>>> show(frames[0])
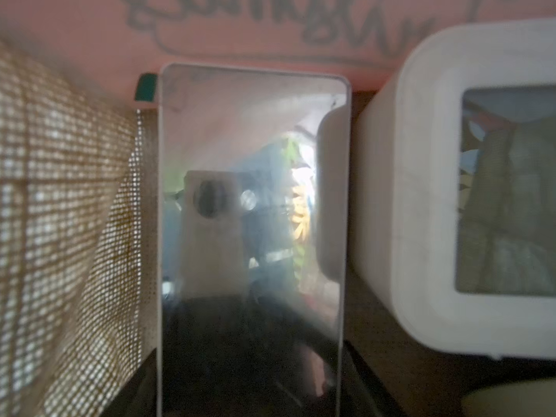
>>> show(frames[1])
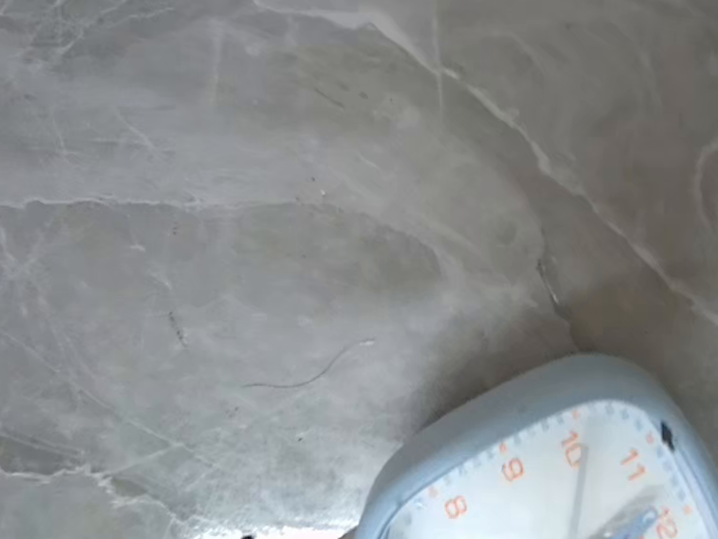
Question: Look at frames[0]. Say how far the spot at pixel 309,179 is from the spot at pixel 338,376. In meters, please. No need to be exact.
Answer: 0.05 m

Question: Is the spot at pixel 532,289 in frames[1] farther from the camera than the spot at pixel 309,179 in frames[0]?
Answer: yes

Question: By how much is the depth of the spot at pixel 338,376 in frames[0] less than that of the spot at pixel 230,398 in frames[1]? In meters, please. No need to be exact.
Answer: 0.15 m

